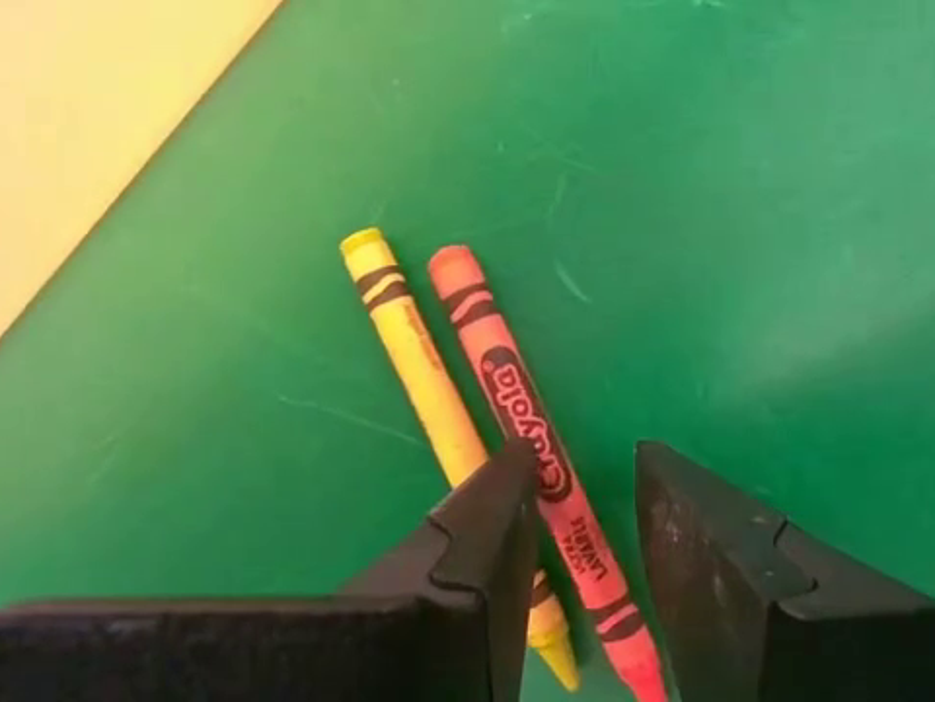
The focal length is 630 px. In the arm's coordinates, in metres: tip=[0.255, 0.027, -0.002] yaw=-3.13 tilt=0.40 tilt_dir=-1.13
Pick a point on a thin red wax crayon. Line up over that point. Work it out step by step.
Thin red wax crayon: at (558, 480)
Going straight down, the gripper lands at: (591, 461)
Offset right in the image ≈ -0.005 m
Offset up in the image ≈ -0.003 m
Image right, in the arm's axes = (cos(yaw), sin(yaw)) = (cos(-3.13), sin(-3.13)) = (-1.000, -0.012)
Image up, in the arm's axes = (-sin(yaw), cos(yaw)) = (0.012, -1.000)
Move = offset right · image right + offset up · image up = -0.005 · (-1.000, -0.012) + (-0.003) · (0.012, -1.000) = (0.005, 0.003) m
New position = tip + move = (0.255, 0.027) + (0.005, 0.003) = (0.260, 0.030) m
Length of the move = √(0.005² + 0.003²) = 0.006 m
Lined up already (within 0.02 m)? 0.006 < 0.02, so yes
